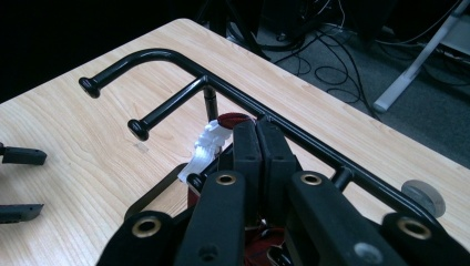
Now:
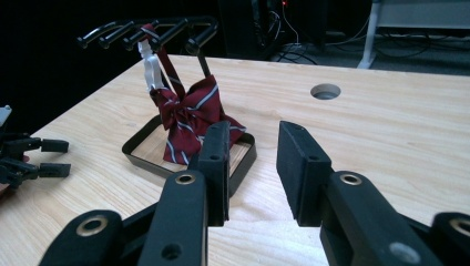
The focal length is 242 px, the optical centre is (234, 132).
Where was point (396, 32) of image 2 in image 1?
[451, 52]
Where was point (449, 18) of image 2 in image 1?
out of view
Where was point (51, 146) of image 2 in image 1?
[19, 158]
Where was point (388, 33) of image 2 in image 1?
[443, 50]
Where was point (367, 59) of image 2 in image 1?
[410, 75]
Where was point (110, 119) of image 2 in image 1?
[112, 122]
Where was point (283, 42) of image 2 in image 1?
[325, 20]
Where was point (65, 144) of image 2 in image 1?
[42, 156]
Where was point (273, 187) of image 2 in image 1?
out of view
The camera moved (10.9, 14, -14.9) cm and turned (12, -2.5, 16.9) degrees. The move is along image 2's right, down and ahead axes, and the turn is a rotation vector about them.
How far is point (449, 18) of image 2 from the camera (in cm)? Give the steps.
In image 1: out of view, so can't triangulate
Depth by eye ≈ 119.7 cm
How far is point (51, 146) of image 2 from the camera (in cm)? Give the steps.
In image 1: (19, 158)
Lens distortion: small
Corrected for the turn = (19, 158) rotated by (-12, 2.5, -16.9) degrees = (47, 272)
Parallax in y = 272 − 146 = 126 px
Pixels from centre = 272 − 132 = 140 px
Depth = (focal length × move down − pixels from centre × move ahead) / parallax = (242 × 14 − 140 × (-14.9)) / 126 = (3388 − (-2086)) / 126 = 5474 / 126 = 43.4 cm
